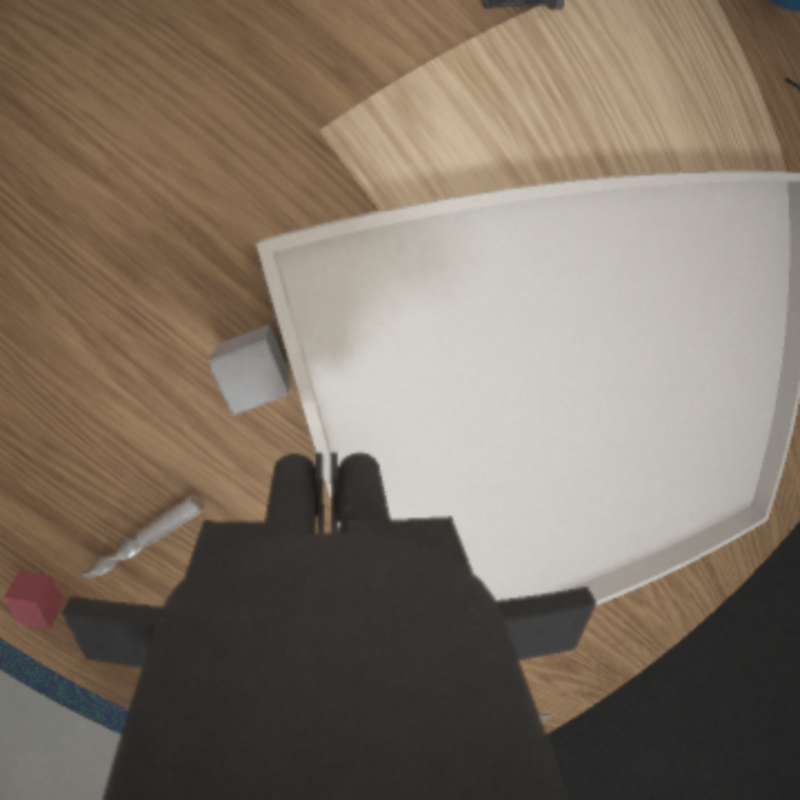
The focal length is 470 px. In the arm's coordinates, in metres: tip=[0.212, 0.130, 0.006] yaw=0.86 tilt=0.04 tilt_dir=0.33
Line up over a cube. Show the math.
Cube: pixel (250, 370)
Spot straight below the gripper: (320, 405)
Error right in the image ≈ -0.025 m
Error up in the image ≈ 0.022 m
Image right, in the arm's axes = (cos(yaw), sin(yaw)) = (cos(0.86), sin(0.86)) = (0.652, 0.758)
Image up, in the arm's axes = (-sin(yaw), cos(yaw)) = (-0.758, 0.652)
Move = error right * image right + error up * image up = -0.025 * (0.652, 0.758) + 0.022 * (-0.758, 0.652) = (-0.033, -0.005) m
Target = tip + move = (0.212, 0.130) + (-0.033, -0.005) = (0.179, 0.125) m
Length of the move = sqrt((-0.033)^2 + (-0.005)^2) = 0.033 m
Lined up before moving (within 0.02 m)? 0.033 >= 0.02, so no
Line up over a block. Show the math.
Block: pixel (34, 598)
Spot straight below the gripper: (320, 405)
Error right in the image ≈ -0.162 m
Error up in the image ≈ -0.105 m
Image right, in the arm's axes = (cos(yaw), sin(yaw)) = (cos(0.86), sin(0.86)) = (0.652, 0.758)
Image up, in the arm's axes = (-sin(yaw), cos(yaw)) = (-0.758, 0.652)
Move = error right * image right + error up * image up = -0.162 * (0.652, 0.758) + (-0.105) * (-0.758, 0.652) = (-0.026, -0.191) m
Target = tip + move = (0.212, 0.130) + (-0.026, -0.191) = (0.186, -0.061) m
Length of the move = sqrt((-0.026)^2 + (-0.191)^2) = 0.193 m
Lined up before moving (within 0.02 m)? 0.193 >= 0.02, so no
